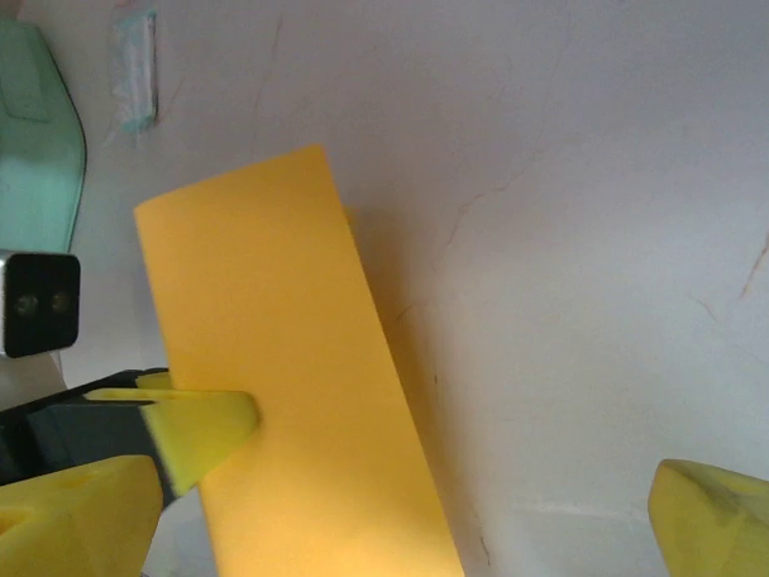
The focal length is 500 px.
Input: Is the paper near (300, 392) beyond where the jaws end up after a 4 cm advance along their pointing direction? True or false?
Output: True.
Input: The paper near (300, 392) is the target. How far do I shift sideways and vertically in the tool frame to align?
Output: Left 40 mm, then down 45 mm.
